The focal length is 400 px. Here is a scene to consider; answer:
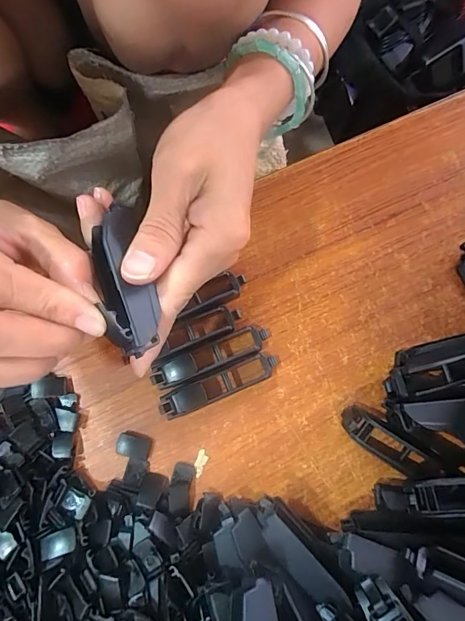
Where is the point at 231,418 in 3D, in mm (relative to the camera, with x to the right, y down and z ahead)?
(-1, 69, 252)

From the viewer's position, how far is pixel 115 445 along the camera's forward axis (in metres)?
0.25

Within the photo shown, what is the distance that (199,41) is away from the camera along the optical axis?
0.852 feet

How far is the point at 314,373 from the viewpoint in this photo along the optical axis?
258 mm

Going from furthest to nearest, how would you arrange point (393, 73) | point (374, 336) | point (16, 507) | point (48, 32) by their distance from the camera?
point (393, 73), point (48, 32), point (374, 336), point (16, 507)

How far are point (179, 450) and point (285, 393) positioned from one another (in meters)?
0.07

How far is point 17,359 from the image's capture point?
151 mm

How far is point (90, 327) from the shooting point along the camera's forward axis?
0.16 m

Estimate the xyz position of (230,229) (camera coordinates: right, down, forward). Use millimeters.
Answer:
(-1, -35, 173)

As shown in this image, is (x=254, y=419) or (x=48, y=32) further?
(x=48, y=32)

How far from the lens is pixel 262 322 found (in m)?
0.26

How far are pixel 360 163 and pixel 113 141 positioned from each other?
0.21 metres

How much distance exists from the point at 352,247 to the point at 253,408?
0.418 ft

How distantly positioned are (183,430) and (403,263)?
7.21 inches

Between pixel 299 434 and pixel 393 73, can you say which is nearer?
pixel 299 434

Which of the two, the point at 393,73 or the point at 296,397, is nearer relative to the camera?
the point at 296,397

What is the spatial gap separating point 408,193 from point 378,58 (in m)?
0.43

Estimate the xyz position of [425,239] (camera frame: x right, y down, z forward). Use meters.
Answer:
(0.133, -0.049, 0.273)

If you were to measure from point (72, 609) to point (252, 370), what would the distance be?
160 millimetres

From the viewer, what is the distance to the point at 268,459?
0.818 feet

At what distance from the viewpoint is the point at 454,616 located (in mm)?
184

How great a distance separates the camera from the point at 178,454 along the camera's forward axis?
0.25 metres

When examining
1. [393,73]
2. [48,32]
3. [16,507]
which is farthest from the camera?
[393,73]
